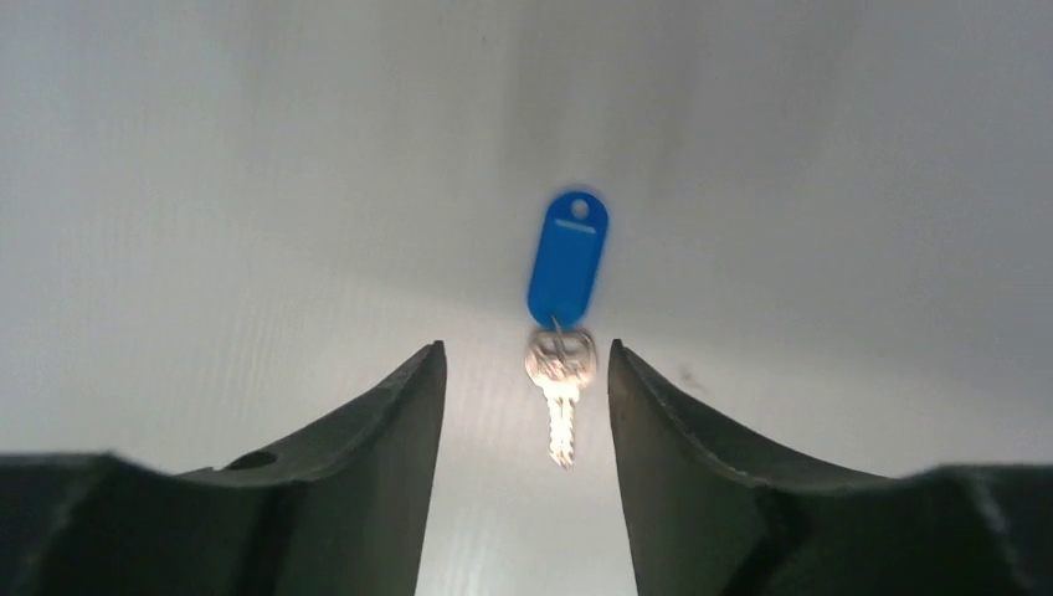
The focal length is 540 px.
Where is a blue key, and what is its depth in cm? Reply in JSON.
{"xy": [575, 217], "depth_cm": 18.4}
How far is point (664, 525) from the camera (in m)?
0.10
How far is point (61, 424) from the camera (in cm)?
22.7
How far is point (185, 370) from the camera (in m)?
0.21
